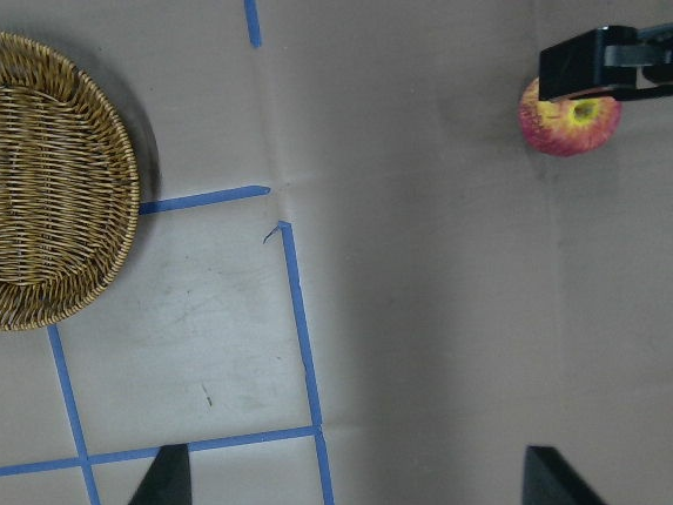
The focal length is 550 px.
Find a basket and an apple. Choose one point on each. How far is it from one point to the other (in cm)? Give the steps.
Basket: at (17, 120), depth ≈ 47.8 cm
Apple: at (564, 128), depth ≈ 42.4 cm
Gap across the image ≈ 45.3 cm
Depth gap = 47.8 − 42.4 = 5.4 cm
Total distance = √(gap across the image² + depth gap²) = √(45.3² + 5.4²) = 45.6 cm
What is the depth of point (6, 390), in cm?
53.6
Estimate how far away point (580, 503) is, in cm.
11.1
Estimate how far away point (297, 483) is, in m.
0.551
